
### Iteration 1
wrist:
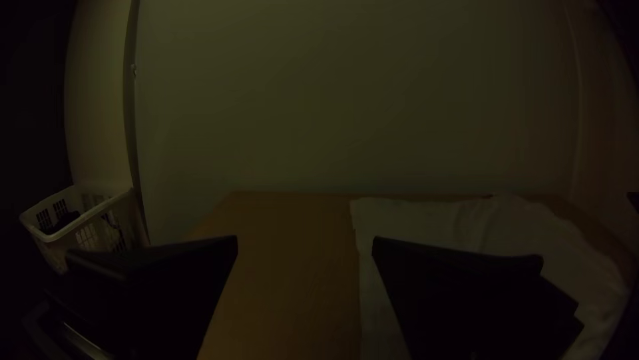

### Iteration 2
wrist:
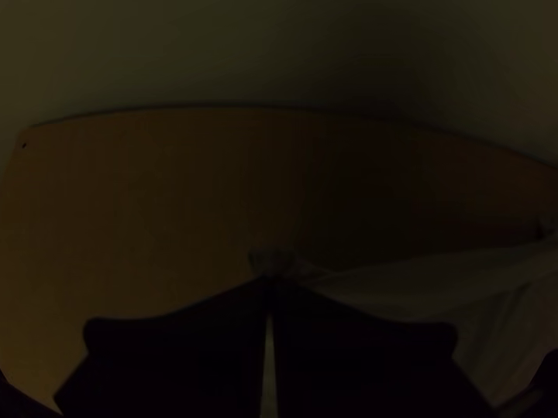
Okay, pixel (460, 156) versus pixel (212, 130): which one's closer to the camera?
Pixel (212, 130)

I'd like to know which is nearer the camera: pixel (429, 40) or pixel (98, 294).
Pixel (98, 294)

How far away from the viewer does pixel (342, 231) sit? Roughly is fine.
Approx. 9 inches

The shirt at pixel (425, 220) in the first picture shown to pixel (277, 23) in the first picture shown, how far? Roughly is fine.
Approx. 22 inches

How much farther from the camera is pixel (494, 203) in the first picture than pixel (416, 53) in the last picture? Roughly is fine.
9 inches

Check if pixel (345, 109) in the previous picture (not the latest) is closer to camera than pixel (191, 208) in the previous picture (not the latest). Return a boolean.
True

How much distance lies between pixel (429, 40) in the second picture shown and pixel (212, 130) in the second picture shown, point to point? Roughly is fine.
Approx. 9 inches

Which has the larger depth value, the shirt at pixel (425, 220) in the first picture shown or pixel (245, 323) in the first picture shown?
The shirt at pixel (425, 220) in the first picture shown

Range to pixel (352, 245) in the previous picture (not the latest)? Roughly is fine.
Approx. 13 inches

